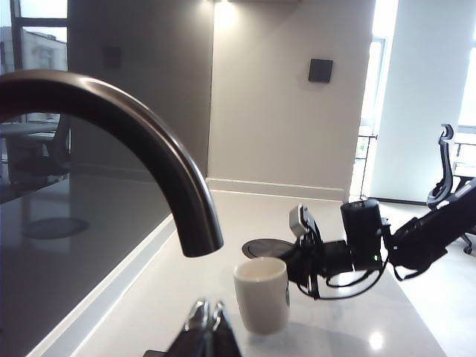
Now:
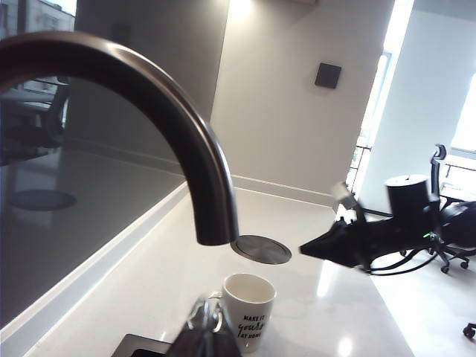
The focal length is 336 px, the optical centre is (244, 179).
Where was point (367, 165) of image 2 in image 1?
[375, 154]
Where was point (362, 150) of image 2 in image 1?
[368, 139]
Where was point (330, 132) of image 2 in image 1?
[330, 126]
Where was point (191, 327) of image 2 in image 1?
on the gripper
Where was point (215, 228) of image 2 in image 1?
[198, 241]
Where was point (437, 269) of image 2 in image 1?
[460, 251]
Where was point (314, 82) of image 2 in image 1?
[308, 78]
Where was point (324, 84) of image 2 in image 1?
[318, 79]
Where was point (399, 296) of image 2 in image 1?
[422, 282]
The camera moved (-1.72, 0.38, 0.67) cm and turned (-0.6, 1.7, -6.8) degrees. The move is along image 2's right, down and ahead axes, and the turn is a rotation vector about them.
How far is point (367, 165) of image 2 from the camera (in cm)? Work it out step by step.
Match in image 1: (375, 154)
Lens distortion: small
With the camera's turn undone = (375, 154) rotated by (0.6, -1.7, 6.8) degrees = (366, 166)
Shift in x = 366 - 367 = -1 px, too small to triangulate
Depth by eye ~ 364.8 cm
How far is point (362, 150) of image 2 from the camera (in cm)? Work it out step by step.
Match in image 1: (368, 139)
Lens distortion: small
With the camera's turn undone = (368, 139) rotated by (0.6, -1.7, 6.8) degrees = (361, 150)
Shift in x = 361 - 362 = -1 px, too small to triangulate
Depth by eye ~ 368.2 cm
